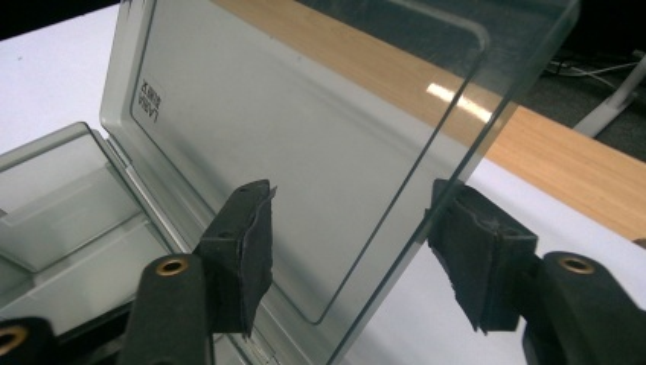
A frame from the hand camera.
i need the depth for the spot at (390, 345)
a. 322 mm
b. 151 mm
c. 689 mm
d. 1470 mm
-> b
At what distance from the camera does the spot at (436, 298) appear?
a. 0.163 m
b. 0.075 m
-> a
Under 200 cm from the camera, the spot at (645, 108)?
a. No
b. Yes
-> b
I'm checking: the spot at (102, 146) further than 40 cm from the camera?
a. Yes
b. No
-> b
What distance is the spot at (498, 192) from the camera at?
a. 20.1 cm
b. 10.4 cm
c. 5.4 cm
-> a
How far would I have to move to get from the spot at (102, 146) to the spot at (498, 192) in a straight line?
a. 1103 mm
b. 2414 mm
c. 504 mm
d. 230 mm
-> d
